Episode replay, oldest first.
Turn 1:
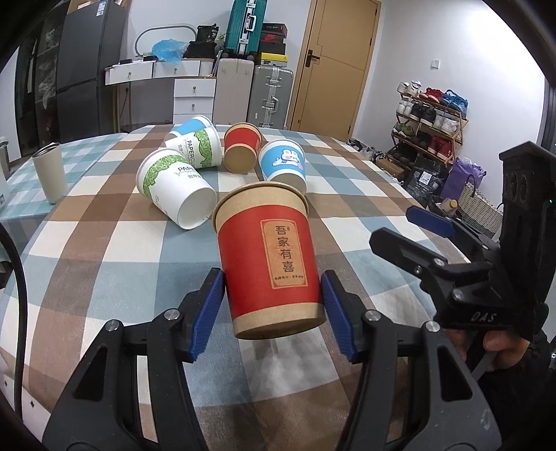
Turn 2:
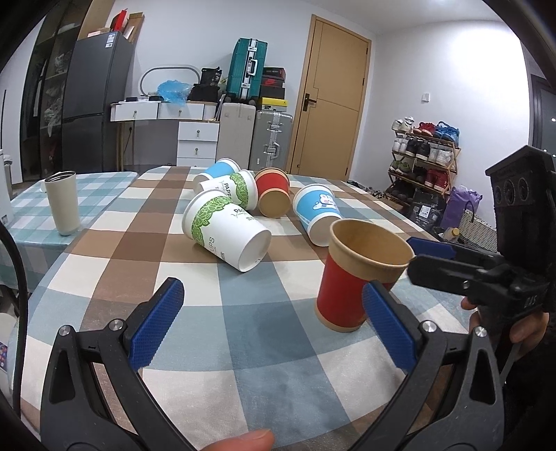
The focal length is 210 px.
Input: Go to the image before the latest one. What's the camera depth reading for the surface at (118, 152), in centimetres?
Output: about 41.8 cm
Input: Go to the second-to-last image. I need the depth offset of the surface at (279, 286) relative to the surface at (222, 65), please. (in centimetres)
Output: about -150.3 cm
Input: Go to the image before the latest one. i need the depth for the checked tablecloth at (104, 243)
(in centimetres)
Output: about 20.5 cm
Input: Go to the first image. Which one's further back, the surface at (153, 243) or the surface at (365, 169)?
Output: the surface at (365, 169)
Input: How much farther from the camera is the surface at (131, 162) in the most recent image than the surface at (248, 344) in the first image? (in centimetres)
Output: 191.6 cm
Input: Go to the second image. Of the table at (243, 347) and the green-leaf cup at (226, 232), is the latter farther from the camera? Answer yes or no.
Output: yes
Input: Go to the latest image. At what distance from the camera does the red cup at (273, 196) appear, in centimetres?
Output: about 39.8 cm
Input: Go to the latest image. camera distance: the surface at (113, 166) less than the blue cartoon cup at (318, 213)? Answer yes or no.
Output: no
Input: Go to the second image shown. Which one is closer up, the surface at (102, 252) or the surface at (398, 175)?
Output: the surface at (102, 252)
